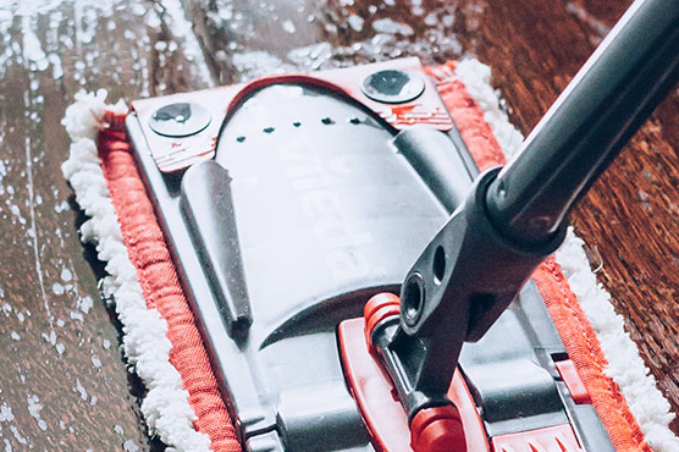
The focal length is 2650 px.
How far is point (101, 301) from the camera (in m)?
1.053
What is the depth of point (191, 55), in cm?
117.6
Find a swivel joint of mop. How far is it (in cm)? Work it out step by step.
Pixel: (450, 319)
Opposite edges: (413, 448), (496, 171)
Size in pixels = √((496 − 413)² + (448 − 171)²) = 289 px
True size ≈ 10.2 cm
Depth = focal length × true size / size in pixels = 2650 × 10.2 / 289 = 93.5 cm
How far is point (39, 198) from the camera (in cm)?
109.7
